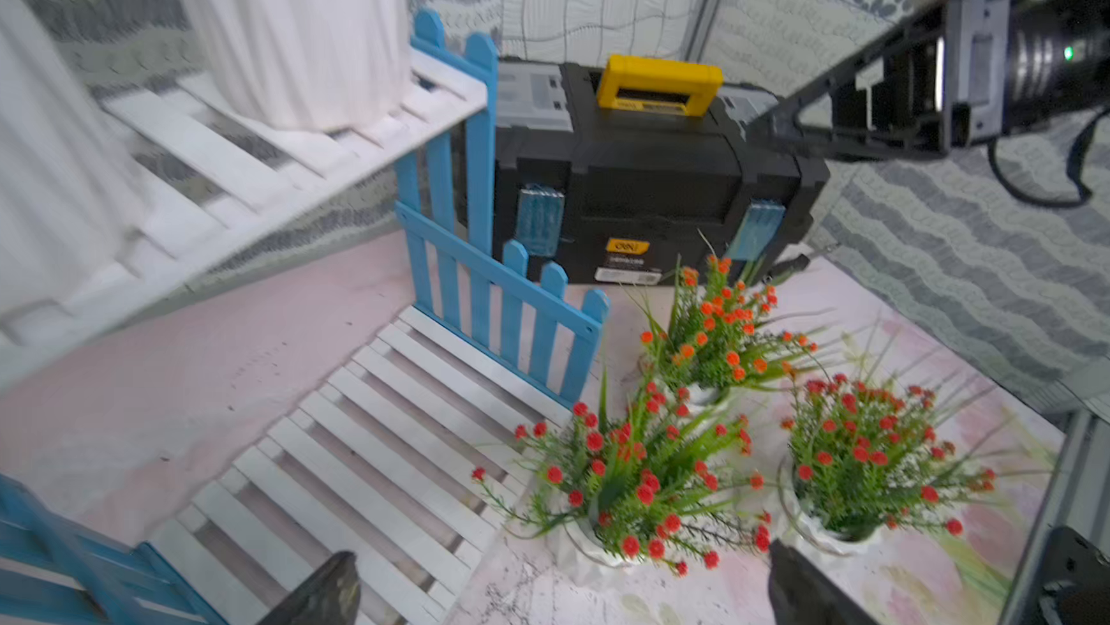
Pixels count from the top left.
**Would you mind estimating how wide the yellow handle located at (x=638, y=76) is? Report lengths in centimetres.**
It's about 5.2 cm across.

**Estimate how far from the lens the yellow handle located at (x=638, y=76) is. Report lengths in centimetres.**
The camera is 42.5 cm from the yellow handle located at (x=638, y=76).

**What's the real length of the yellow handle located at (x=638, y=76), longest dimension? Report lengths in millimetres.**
Maybe 123 mm.

